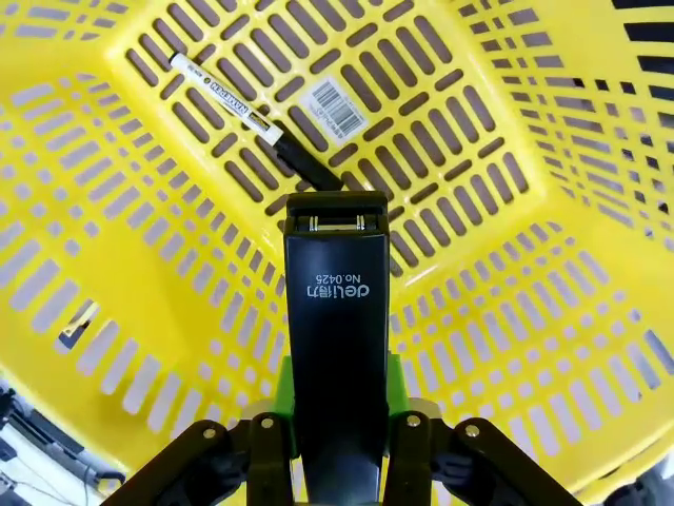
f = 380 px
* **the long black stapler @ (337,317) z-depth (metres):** 0.095
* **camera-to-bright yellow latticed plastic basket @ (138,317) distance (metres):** 0.152
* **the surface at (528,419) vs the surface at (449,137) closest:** surface at (528,419)
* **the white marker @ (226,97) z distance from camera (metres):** 0.210
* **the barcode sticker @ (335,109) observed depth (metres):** 0.224
